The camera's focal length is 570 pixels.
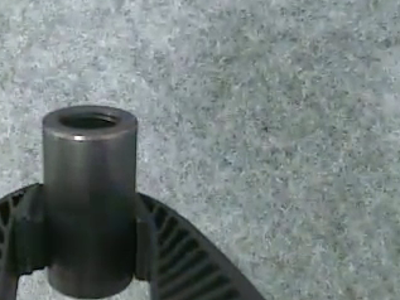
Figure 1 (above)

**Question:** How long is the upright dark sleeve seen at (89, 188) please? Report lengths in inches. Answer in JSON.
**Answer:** {"value_in": 1.7}

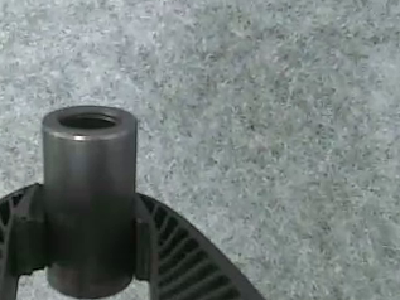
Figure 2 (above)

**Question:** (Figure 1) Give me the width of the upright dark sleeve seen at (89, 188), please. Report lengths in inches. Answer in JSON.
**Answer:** {"value_in": 0.8}

